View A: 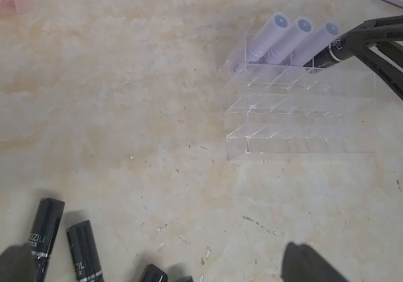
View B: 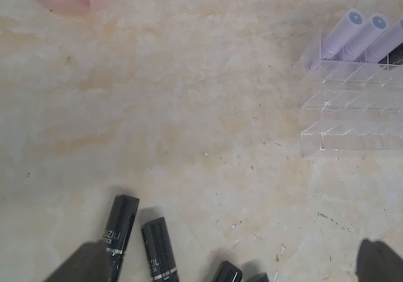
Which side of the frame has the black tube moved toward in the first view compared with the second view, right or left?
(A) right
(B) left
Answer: B
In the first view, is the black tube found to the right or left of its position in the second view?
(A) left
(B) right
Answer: A
